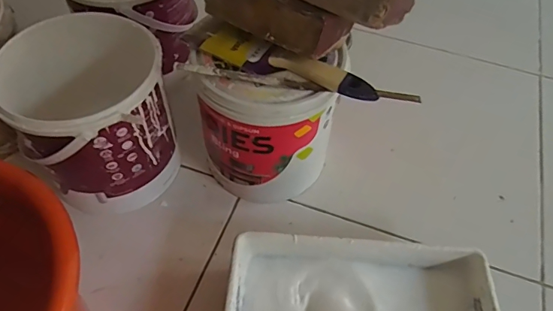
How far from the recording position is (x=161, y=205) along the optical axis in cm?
58.6

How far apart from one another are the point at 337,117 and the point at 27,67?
0.426 m

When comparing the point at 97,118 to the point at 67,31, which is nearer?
the point at 97,118

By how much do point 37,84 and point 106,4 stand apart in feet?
0.438

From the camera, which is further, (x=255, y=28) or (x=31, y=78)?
(x=31, y=78)

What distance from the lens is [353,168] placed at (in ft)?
2.086

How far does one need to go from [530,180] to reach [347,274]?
317 millimetres

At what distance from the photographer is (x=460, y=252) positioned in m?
0.491

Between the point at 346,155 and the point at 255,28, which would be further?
the point at 346,155

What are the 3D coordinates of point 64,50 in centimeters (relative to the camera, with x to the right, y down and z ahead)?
(-27.2, -13.5, 55.1)

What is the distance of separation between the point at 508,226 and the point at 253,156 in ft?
1.196

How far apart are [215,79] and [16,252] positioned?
305 mm

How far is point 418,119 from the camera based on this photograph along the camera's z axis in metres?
0.681

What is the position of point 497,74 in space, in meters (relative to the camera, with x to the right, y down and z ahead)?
(0.391, -0.143, 0.759)

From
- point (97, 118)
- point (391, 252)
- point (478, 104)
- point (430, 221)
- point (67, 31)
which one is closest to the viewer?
point (97, 118)

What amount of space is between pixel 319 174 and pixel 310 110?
188mm

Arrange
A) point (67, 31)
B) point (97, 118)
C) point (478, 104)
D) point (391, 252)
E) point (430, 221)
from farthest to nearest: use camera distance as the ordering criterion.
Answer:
point (478, 104), point (430, 221), point (67, 31), point (391, 252), point (97, 118)

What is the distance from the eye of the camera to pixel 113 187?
52.4 cm

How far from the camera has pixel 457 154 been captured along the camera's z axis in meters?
0.648

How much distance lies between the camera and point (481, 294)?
469mm

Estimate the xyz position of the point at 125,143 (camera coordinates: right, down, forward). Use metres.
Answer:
(-0.169, -0.014, 0.479)

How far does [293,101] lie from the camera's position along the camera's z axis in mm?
441

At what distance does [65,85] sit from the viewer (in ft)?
1.883
